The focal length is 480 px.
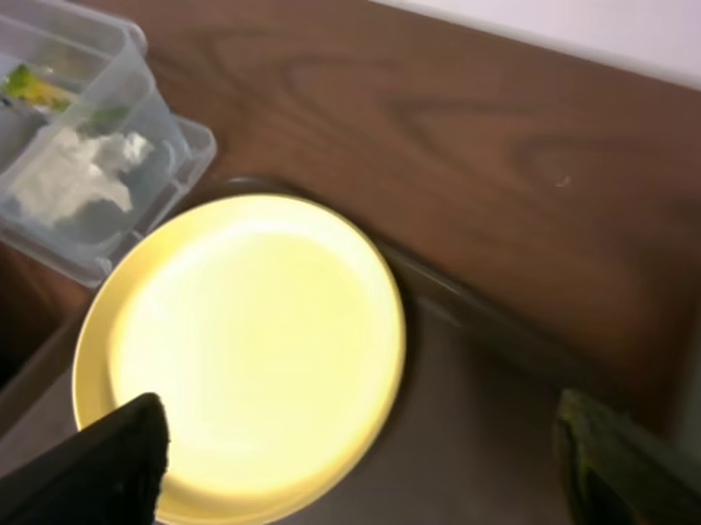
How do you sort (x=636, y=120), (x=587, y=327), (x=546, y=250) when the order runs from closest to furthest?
(x=587, y=327)
(x=546, y=250)
(x=636, y=120)

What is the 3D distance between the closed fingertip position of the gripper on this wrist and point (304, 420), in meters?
0.17

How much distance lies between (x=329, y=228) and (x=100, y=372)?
0.16 meters

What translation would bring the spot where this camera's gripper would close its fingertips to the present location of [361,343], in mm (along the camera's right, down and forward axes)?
(6, 11, 169)

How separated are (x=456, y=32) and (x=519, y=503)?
34.3 centimetres

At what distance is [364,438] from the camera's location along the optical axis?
0.24 metres

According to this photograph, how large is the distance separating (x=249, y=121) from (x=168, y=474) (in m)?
0.25

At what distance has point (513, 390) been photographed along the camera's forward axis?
25.2 centimetres

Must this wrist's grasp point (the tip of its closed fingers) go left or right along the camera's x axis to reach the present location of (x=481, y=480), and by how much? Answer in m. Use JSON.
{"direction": "right", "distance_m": 0.065}

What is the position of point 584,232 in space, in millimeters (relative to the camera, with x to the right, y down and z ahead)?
(145, -19, 292)

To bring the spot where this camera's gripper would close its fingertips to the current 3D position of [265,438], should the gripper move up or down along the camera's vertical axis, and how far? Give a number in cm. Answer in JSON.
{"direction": "down", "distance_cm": 6.0}

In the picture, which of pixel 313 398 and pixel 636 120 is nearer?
pixel 313 398

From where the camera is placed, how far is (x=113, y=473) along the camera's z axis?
79 mm

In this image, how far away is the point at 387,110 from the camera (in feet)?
1.17

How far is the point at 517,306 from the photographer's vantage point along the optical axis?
0.902 ft

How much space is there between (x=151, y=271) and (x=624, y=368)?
0.923 ft

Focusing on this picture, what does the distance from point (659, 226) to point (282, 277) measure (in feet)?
0.77

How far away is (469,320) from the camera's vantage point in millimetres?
271

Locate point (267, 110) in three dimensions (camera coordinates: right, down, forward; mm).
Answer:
(-65, -120, 373)

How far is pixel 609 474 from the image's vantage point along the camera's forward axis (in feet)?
0.25

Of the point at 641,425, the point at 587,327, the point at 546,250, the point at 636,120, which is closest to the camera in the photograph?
the point at 641,425

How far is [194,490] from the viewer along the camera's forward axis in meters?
0.25

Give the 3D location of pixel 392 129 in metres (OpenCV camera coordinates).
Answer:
(0.031, -0.098, 0.348)

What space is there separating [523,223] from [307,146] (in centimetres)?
16.3

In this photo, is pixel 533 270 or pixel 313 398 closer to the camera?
pixel 313 398

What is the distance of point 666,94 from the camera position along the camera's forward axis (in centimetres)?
33.1
